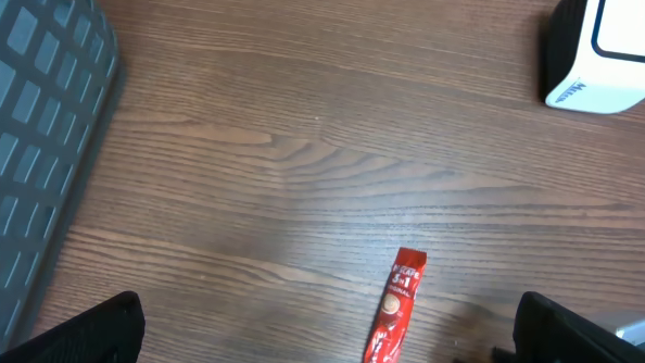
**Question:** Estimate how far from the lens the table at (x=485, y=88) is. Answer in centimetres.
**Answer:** Roughly 38.3 cm.

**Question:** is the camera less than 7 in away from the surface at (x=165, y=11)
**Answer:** No.

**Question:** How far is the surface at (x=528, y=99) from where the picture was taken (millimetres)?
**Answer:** Roughly 383 mm.

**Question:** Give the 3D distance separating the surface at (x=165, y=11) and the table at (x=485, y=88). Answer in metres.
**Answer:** It's about 0.359 m.

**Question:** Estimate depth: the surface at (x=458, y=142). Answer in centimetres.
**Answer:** Maybe 36.6 cm.

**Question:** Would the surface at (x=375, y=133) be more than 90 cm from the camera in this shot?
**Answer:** No.

